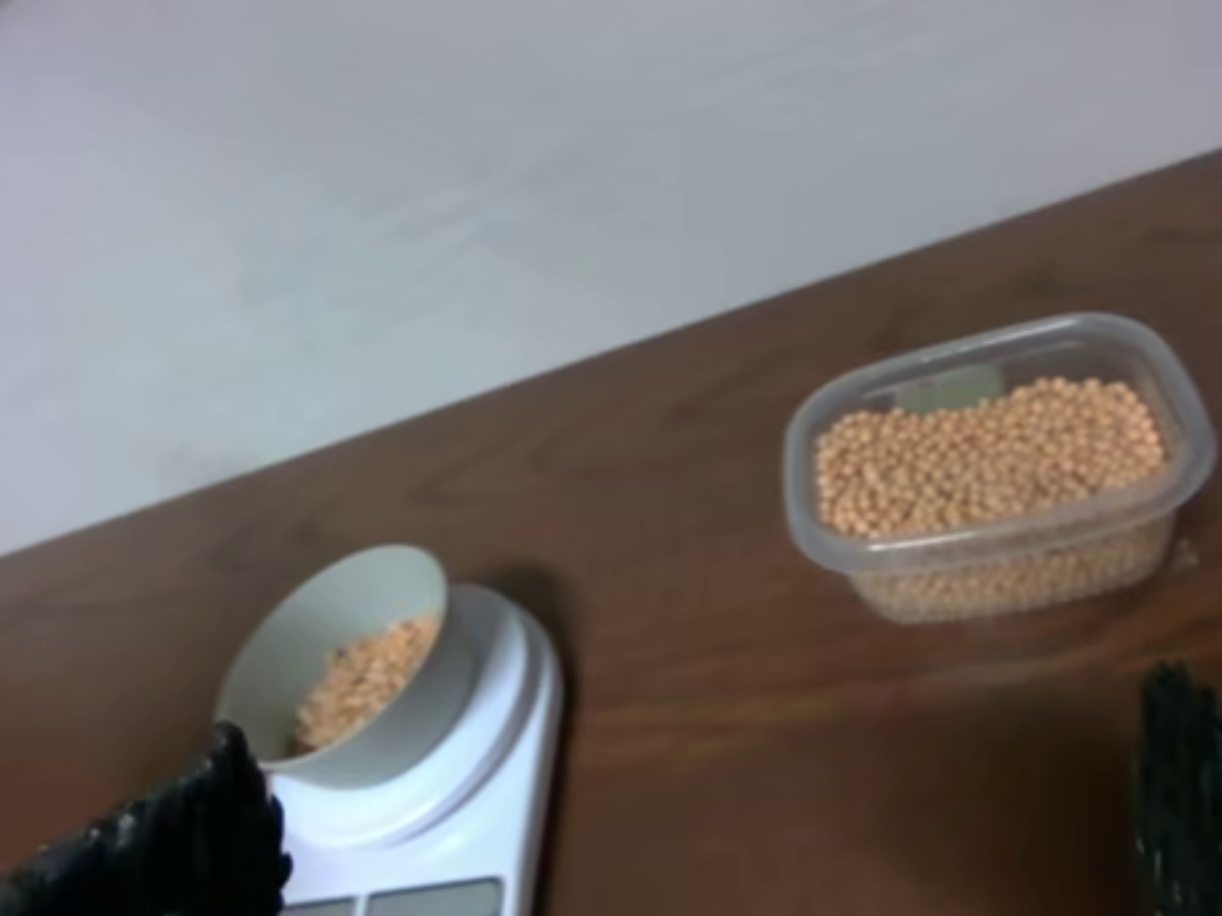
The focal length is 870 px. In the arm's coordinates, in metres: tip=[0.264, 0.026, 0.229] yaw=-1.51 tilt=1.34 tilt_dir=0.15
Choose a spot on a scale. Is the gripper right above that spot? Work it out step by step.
Scale: pixel (409, 847)
Spot straight below the gripper: below the picture
Gap right in the picture ≈ -0.209 m
Gap up in the picture ≈ 0.142 m
Picture right, in the arm's axes = (cos(yaw), sin(yaw)) = (cos(-1.51), sin(-1.51)) = (0.061, -0.998)
Picture up, in the arm's axes = (-sin(yaw), cos(yaw)) = (0.998, 0.061)
Move = gap right * picture right + gap up * picture up = -0.209 * (0.061, -0.998) + 0.142 * (0.998, 0.061) = (0.129, 0.217) m
Goal = tip + move = (0.264, 0.026) + (0.129, 0.217) = (0.393, 0.243) m
Distance to move = sqrt(0.129^2 + 0.217^2) = 0.252 m
Lined up (within 0.02 m)? 0.252 >= 0.02, so no
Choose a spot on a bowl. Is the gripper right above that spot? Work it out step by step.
Bowl: pixel (380, 589)
Spot straight below the gripper: below the picture
Gap right in the picture ≈ -0.228 m
Gap up in the picture ≈ 0.259 m
Picture right, in the arm's axes = (cos(yaw), sin(yaw)) = (cos(-1.51), sin(-1.51)) = (0.061, -0.998)
Picture up, in the arm's axes = (-sin(yaw), cos(yaw)) = (0.998, 0.061)
Move = gap right * picture right + gap up * picture up = -0.228 * (0.061, -0.998) + 0.259 * (0.998, 0.061) = (0.245, 0.243) m
Goal = tip + move = (0.264, 0.026) + (0.245, 0.243) = (0.509, 0.269) m
Distance to move = sqrt(0.245^2 + 0.243^2) = 0.345 m
Lined up (within 0.02 m)? 0.345 >= 0.02, so no
